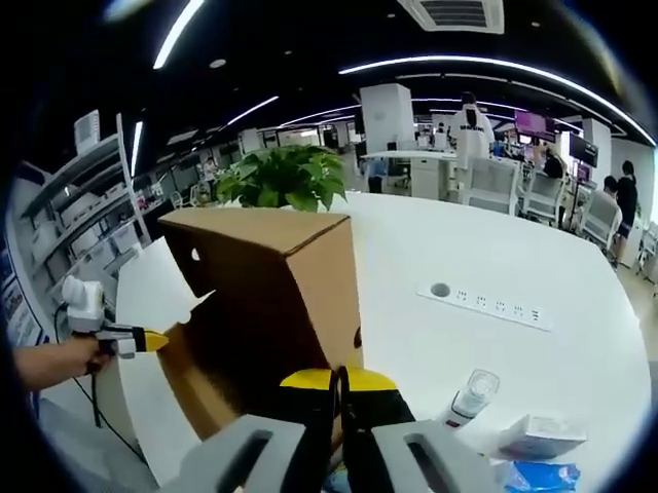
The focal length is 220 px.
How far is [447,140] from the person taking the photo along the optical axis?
4.126m

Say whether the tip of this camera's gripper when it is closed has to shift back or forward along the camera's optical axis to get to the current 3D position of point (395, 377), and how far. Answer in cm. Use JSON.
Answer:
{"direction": "forward", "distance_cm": 13.5}

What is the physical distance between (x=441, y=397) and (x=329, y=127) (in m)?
6.595

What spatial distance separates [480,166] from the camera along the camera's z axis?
145.8 cm

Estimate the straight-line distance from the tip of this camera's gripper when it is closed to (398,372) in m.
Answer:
0.184

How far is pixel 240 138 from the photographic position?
5.236 metres

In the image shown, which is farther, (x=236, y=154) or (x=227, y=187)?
(x=236, y=154)

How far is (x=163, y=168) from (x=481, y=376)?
275.75 inches

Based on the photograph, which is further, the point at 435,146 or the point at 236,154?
the point at 236,154

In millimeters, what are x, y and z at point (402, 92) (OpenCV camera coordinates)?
(1573, -4261, 3943)

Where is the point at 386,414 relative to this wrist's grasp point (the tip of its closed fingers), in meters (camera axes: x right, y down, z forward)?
(0.006, -0.002, -0.065)

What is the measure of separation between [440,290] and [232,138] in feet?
22.815

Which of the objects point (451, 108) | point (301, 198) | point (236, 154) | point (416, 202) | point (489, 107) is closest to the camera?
point (301, 198)

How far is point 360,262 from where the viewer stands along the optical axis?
0.517m

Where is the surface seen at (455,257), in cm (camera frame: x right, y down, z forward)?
(28.9, -1.9, 48.1)

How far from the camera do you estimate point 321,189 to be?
562mm

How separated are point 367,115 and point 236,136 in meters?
3.837

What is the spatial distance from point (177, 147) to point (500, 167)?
6996mm

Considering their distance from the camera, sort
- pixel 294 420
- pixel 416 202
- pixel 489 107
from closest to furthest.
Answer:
1. pixel 294 420
2. pixel 416 202
3. pixel 489 107

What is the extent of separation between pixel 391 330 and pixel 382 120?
18.152 feet

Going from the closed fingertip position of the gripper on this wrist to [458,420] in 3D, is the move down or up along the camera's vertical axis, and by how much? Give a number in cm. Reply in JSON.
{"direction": "down", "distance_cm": 9.1}

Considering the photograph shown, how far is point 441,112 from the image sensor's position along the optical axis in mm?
4567

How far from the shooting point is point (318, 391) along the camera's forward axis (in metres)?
0.079

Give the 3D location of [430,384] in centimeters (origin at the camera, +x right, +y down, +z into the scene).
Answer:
(12.3, 16.1, 24.2)

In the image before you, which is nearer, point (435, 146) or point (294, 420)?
point (294, 420)

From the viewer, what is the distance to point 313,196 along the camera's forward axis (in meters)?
0.566

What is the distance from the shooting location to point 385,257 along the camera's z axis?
1.715 ft
